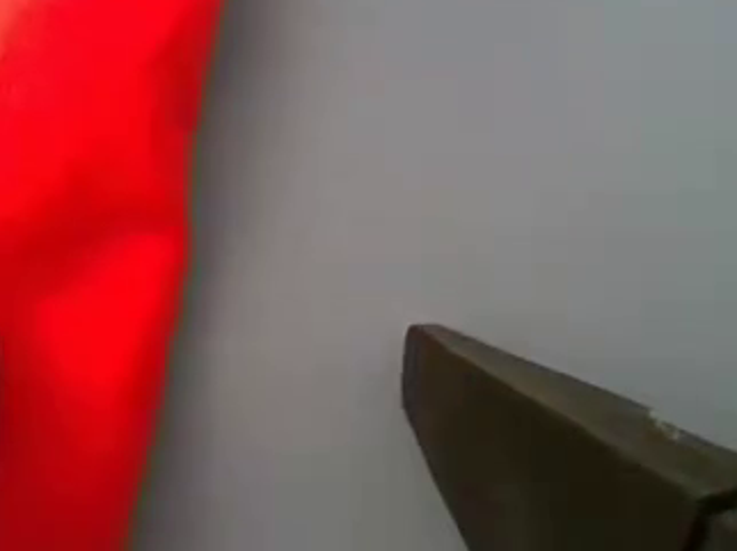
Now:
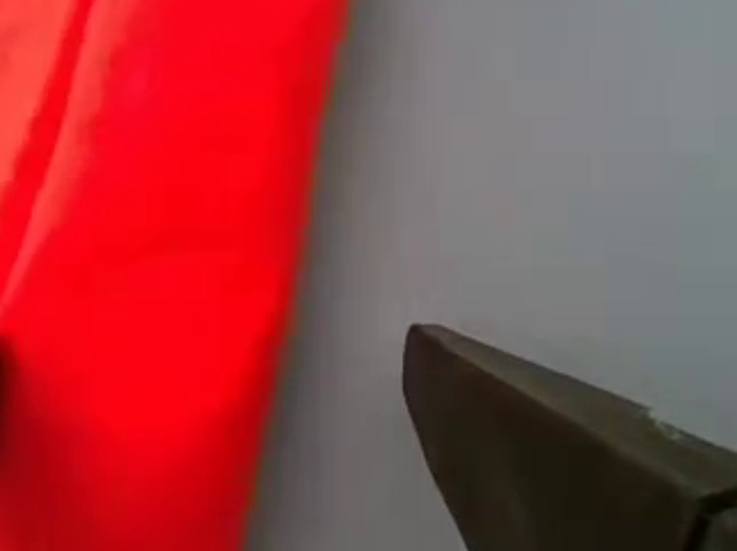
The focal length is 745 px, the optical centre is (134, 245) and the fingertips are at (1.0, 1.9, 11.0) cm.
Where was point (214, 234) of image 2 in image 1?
[83, 242]
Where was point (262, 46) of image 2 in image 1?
[141, 65]
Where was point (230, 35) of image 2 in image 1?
[111, 54]
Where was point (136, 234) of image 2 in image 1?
[8, 241]
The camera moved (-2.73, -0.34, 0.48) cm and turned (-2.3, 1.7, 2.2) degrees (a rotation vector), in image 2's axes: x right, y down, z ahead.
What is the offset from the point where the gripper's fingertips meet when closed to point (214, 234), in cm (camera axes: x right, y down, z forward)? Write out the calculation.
In image 1: (83, 242)
Lens distortion: small
Corrected for the turn = (83, 242) rotated by (2.3, -1.7, -2.2) degrees = (60, 214)
Parallax in x = 60 - 214 = -154 px
Pixels from centre = 60 - 134 = -74 px
Depth = (focal length * move right - pixels from centre * move ahead) / parallax = (745 * (-2.73) - (-74) * 0.48) / (-154) = (-2033.85 - (-35.52)) / (-154) = -1998.33 / (-154) = 13.0 cm
Right of the camera = (x - centre x) * depth / focal length = (214 - 134) * 13.0 / 745 = 1.4 cm
Down from the camera = (y - centre y) * depth / focal length = (234 - 245) * 13.0 / 745 = -0.2 cm
From the fingertips = (right, down, depth) - fingertips = (1.4, -0.2, 13.0) - (1.0, 1.9, 11.0) = (0.4, -2.1, 2.0) cm
Between the fingers? no
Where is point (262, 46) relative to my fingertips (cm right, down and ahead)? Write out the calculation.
In image 1: (141, 65)
Lens distortion: small
Corrected for the turn = (141, 65) rotated by (2.3, -1.7, -2.2) degrees = (111, 33)
Parallax in x = 111 - 262 = -151 px
Pixels from centre = 111 - 134 = -23 px
Depth = (focal length * move right - pixels from centre * move ahead) / parallax = (745 * (-2.73) - (-23) * 0.48) / (-151) = (-2033.85 - (-11.04)) / (-151) = -2022.81 / (-151) = 13.4 cm
Right of the camera = (x - centre x) * depth / focal length = (262 - 134) * 13.4 / 745 = 2.3 cm
Down from the camera = (y - centre y) * depth / focal length = (46 - 245) * 13.4 / 745 = -3.6 cm
From the fingertips = (right, down, depth) - fingertips = (2.3, -3.6, 13.4) - (1.0, 1.9, 11.0) = (1.3, -5.5, 2.4) cm
Between the fingers? no
